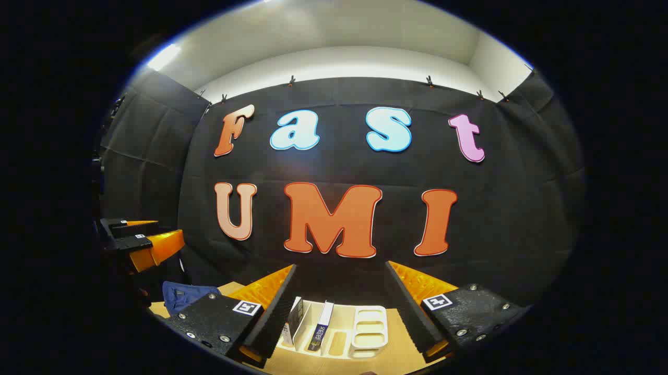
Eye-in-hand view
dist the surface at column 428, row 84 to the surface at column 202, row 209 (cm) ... 137.2
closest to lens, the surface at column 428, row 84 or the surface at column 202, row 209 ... surface at column 428, row 84
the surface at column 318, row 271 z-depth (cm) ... 58.6
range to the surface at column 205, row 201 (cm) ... 66.3
